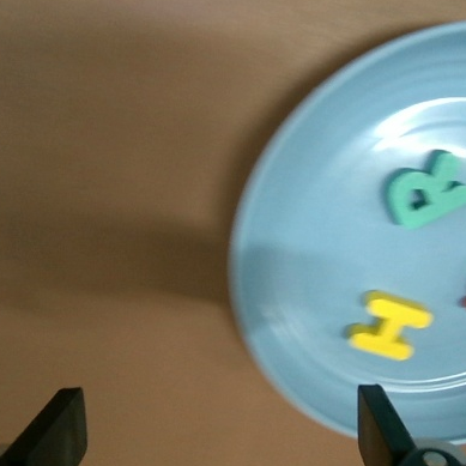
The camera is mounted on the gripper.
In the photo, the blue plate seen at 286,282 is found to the right of the gripper.
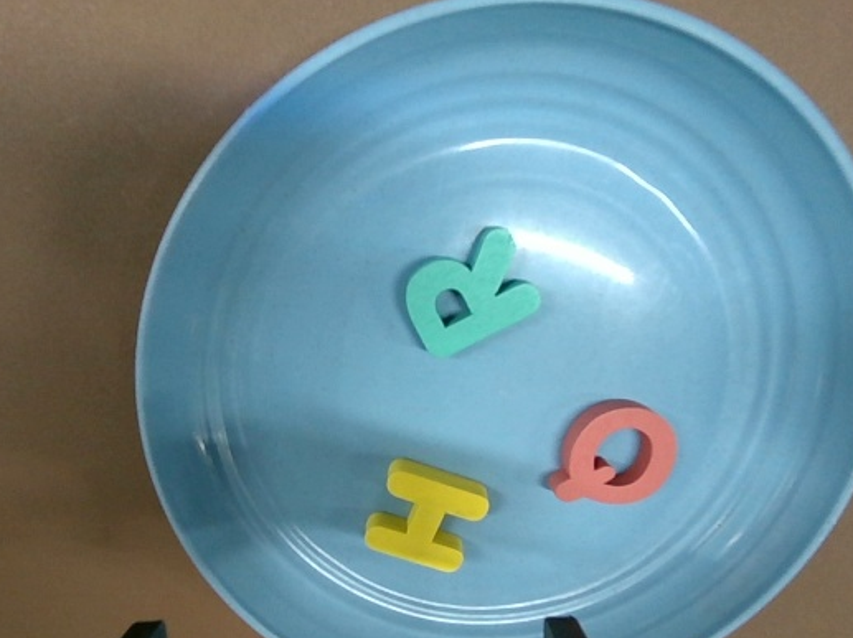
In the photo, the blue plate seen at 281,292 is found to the left of the gripper.
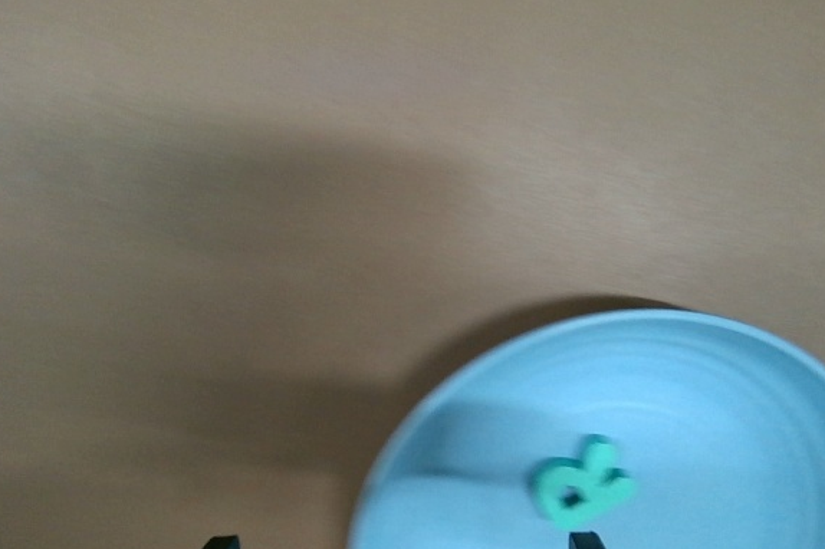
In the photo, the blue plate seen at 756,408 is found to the right of the gripper.
